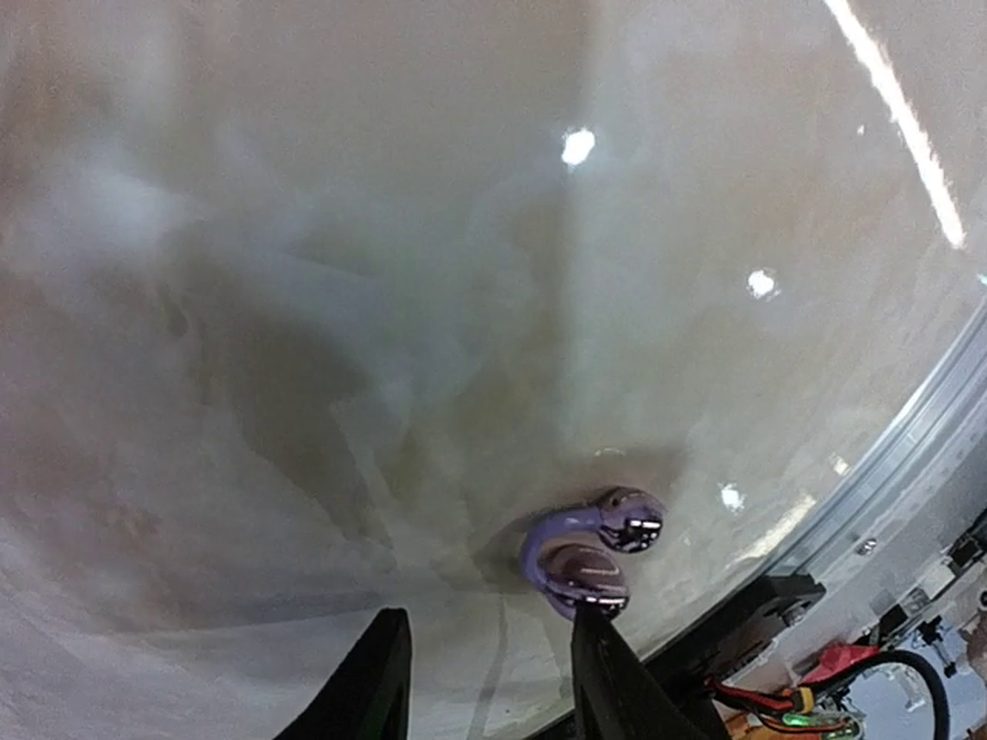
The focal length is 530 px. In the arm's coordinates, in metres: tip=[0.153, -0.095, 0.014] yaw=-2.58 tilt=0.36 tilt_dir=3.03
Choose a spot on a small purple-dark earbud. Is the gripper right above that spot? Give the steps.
Small purple-dark earbud: pixel (574, 574)
Where the gripper would land: (473, 580)
Error right in the picture ~ 0.018 m
Error up in the picture ~ 0.009 m
Picture right, in the arm's axes = (cos(yaw), sin(yaw)) = (cos(-2.58), sin(-2.58)) = (-0.846, -0.533)
Picture up, in the arm's axes = (-sin(yaw), cos(yaw)) = (0.533, -0.846)
Move = error right * picture right + error up * picture up = 0.018 * (-0.846, -0.533) + 0.009 * (0.533, -0.846) = (-0.010, -0.017) m
New position = tip + move = (0.153, -0.095) + (-0.010, -0.017) = (0.143, -0.112) m
Length of the move = sqrt((-0.010)**2 + (-0.017)**2) = 0.01972 m
Lined up (within 0.02 m)? 0.01972 < 0.02, so yes
